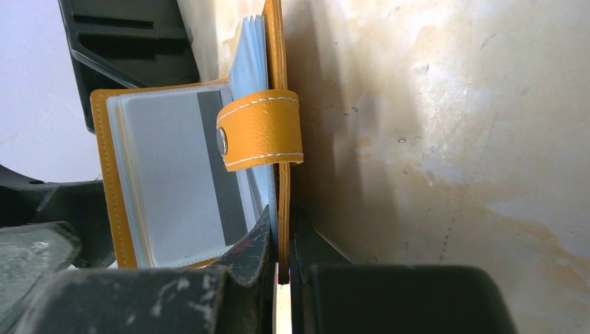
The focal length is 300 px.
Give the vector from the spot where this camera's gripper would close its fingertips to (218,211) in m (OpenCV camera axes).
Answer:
(-0.037, 0.002, 0.009)

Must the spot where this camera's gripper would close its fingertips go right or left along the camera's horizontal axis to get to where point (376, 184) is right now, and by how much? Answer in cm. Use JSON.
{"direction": "right", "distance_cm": 3.3}

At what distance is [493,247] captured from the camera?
78 millimetres

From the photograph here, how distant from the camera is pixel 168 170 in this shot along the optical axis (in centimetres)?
15.4

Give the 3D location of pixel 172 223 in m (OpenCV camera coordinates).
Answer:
(-0.062, 0.027, 0.152)

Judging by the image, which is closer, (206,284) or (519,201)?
(206,284)

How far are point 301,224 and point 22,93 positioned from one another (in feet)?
2.009

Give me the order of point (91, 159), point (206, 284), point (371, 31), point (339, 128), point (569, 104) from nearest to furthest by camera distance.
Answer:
point (206, 284) < point (569, 104) < point (371, 31) < point (339, 128) < point (91, 159)

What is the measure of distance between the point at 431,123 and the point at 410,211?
0.030m

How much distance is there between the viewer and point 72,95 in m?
0.532

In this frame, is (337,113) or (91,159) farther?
(91,159)

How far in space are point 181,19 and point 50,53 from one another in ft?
1.369

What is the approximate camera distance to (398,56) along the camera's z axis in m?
0.091

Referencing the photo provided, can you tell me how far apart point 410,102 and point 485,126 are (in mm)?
22

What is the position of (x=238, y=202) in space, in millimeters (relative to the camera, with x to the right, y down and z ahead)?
(-31, 18, 162)

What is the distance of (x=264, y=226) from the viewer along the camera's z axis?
4.39 inches

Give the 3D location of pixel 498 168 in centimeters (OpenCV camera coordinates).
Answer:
(5.1, 0.0, 7.4)

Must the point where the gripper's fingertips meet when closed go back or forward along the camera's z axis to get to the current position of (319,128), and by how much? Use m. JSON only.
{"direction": "back", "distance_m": 0.021}

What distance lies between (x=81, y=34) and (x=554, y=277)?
0.253 meters

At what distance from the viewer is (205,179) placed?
6.23 inches

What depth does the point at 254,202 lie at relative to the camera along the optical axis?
0.151 meters

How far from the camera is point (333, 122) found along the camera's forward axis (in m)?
0.120

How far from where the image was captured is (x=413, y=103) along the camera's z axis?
0.090 m

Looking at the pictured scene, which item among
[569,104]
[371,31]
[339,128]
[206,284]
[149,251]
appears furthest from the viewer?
[149,251]

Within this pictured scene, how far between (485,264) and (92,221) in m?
0.190

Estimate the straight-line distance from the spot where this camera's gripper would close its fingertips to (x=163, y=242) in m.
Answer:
0.064

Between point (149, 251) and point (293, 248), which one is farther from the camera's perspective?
point (149, 251)
